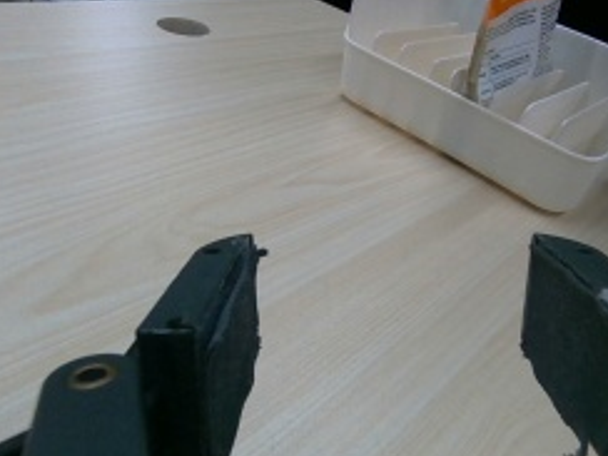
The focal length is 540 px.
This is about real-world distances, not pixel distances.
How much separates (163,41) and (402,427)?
1.336ft

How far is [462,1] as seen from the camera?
0.483 metres

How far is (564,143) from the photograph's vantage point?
1.291 ft

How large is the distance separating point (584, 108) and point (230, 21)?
0.362m

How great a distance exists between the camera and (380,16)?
45.1cm

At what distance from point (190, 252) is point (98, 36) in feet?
0.959

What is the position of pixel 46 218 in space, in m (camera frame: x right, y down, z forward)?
(-0.125, -0.005, 0.274)

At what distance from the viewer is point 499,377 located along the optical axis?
9.35 inches

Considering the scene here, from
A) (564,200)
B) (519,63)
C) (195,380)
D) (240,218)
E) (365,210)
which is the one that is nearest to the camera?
(195,380)

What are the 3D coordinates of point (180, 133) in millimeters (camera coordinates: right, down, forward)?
(-80, -62, 364)

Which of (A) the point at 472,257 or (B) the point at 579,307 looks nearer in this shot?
(B) the point at 579,307

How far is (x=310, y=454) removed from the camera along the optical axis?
194 millimetres

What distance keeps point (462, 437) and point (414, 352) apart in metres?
0.044

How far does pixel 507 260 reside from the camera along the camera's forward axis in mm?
313

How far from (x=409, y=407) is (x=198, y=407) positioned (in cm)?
16.4

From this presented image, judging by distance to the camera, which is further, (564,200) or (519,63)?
(519,63)

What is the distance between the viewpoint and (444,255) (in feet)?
1.006

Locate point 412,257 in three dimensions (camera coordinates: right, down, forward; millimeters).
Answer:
(61, 17, 300)

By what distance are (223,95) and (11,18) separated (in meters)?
0.199

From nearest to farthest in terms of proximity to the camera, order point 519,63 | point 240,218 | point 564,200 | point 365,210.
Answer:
point 240,218 < point 365,210 < point 564,200 < point 519,63

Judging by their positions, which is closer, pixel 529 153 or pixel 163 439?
pixel 163 439

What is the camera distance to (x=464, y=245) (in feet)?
1.043

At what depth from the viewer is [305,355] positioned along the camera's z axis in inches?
9.06
